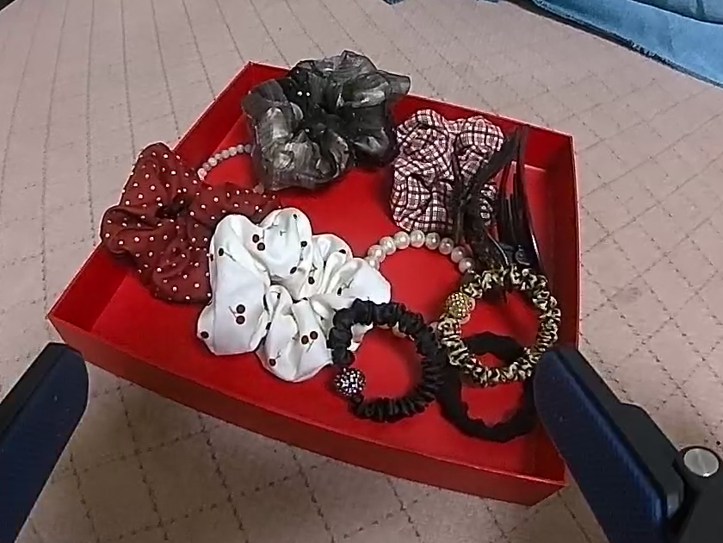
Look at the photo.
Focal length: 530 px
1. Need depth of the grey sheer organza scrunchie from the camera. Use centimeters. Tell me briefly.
It's 31.5 cm away.
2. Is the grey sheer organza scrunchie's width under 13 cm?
yes
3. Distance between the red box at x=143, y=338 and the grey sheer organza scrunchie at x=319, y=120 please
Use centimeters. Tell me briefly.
~16.1 cm
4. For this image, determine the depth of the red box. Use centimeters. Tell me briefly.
I'd say 24.9 cm.
